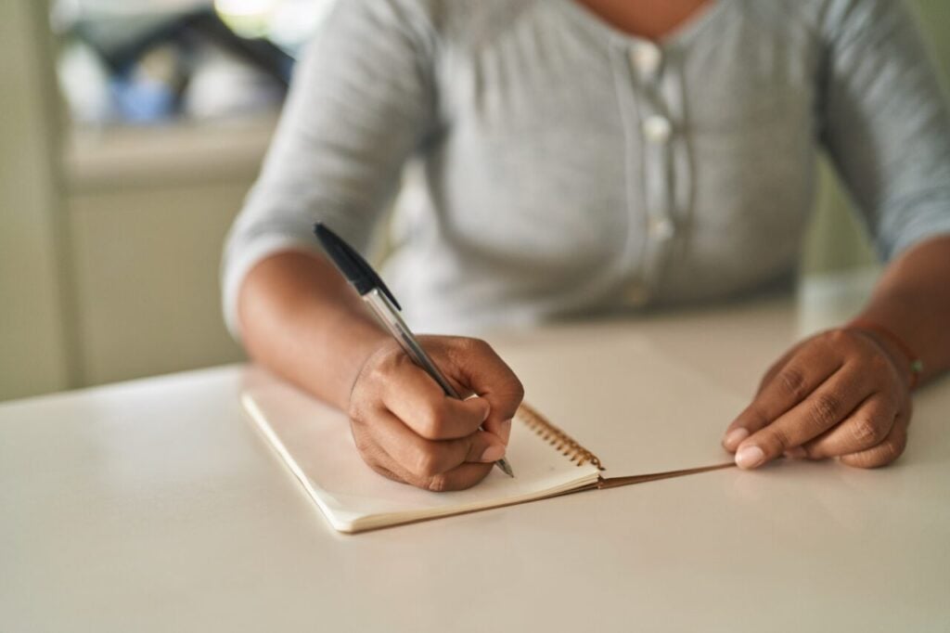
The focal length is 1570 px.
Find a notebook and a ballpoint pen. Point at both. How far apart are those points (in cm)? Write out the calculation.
Notebook: pixel (542, 443), depth ≈ 76.7 cm
Ballpoint pen: pixel (384, 308), depth ≈ 72.3 cm
Offset across the image ≈ 9.9 cm
Depth offset = 76.7 - 72.3 = 4.4 cm
Total distance = √(offset across the image² + depth offset²) = √(9.9² + 4.4²) = 10.8 cm
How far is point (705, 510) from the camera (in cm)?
70.5
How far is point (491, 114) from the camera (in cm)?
99.6
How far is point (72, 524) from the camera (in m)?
0.704
